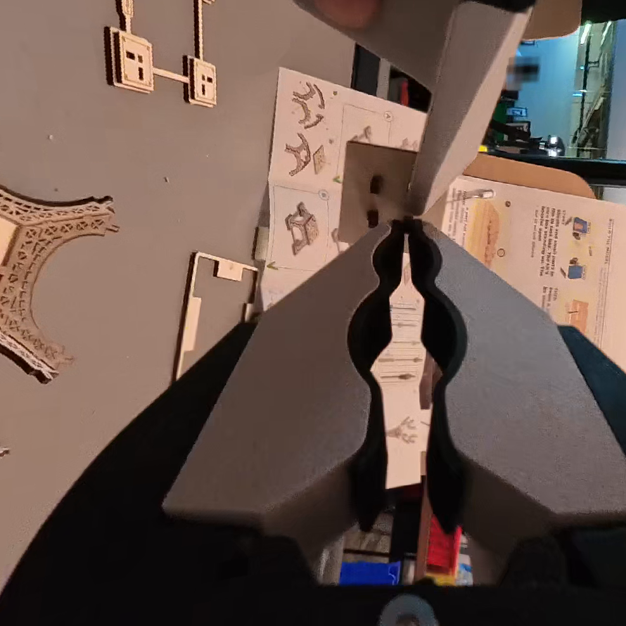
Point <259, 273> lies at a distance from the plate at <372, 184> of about 0.27 meters.
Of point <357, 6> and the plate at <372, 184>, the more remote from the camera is the plate at <372, 184>.
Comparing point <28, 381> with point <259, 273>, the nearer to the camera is point <28, 381>.
